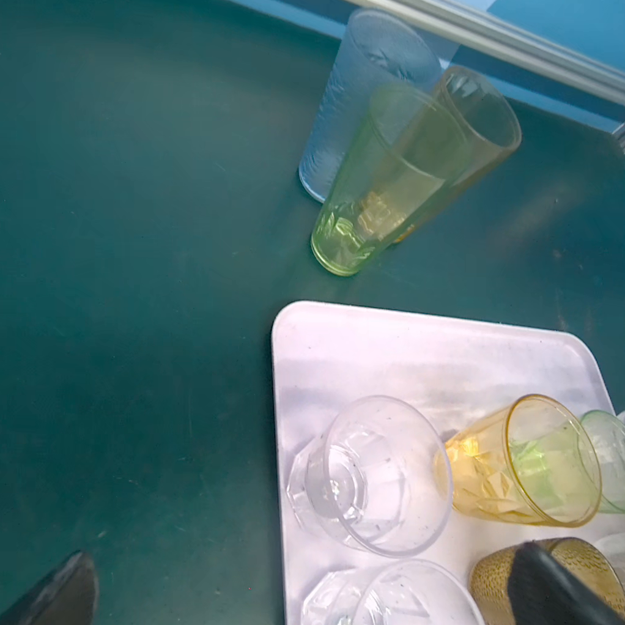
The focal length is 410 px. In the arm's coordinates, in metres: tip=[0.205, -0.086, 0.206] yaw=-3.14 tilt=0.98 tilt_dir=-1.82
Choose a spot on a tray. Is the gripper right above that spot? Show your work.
Tray: pixel (458, 367)
Spot straight below the gripper: (187, 558)
Offset right in the image: about 0.235 m
Offset up in the image: about 0.149 m
Image right, in the arm's axes = (cos(yaw), sin(yaw)) = (cos(-3.14), sin(-3.14)) = (-1.000, -0.002)
Image up, in the arm's axes = (-sin(yaw), cos(yaw)) = (0.002, -1.000)
Move = offset right * image right + offset up * image up = 0.235 * (-1.000, -0.002) + 0.149 * (0.002, -1.000) = (-0.235, -0.149) m
Target = tip + move = (0.205, -0.086) + (-0.235, -0.149) = (-0.030, -0.235) m
Distance to move = sqrt((-0.235)^2 + (-0.149)^2) = 0.278 m
Lined up (within 0.02 m)? 0.278 >= 0.02, so no
